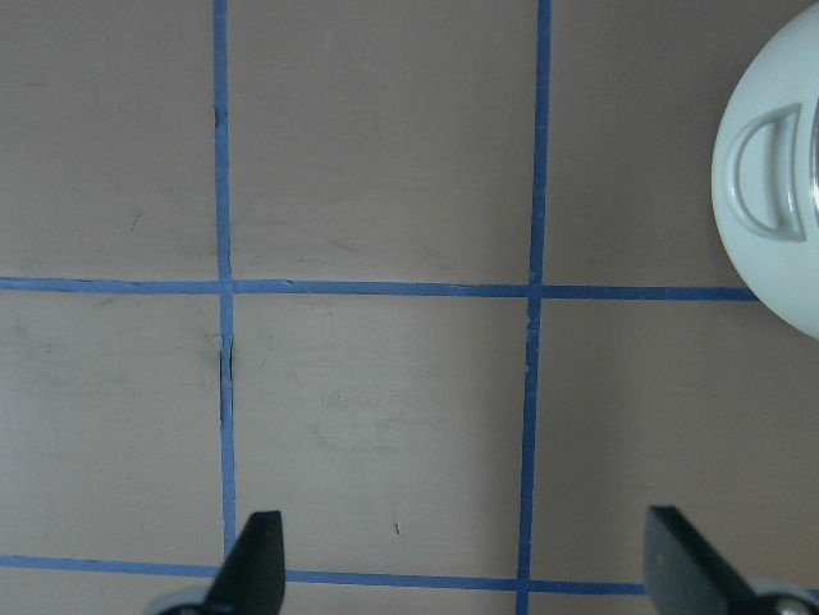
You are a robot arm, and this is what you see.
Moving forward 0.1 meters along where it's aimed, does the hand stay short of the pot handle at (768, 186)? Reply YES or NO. YES
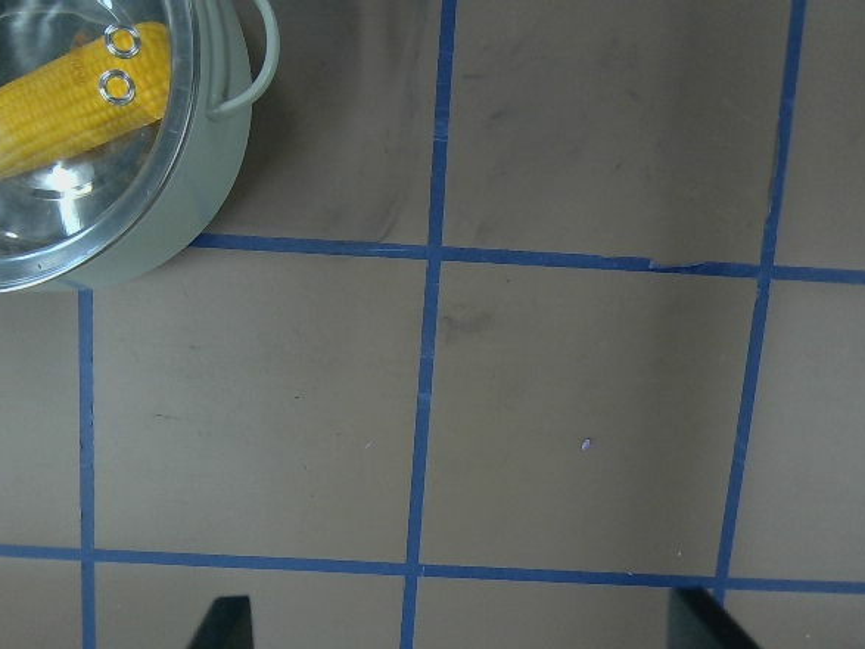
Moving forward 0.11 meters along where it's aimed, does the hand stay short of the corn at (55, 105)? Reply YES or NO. YES
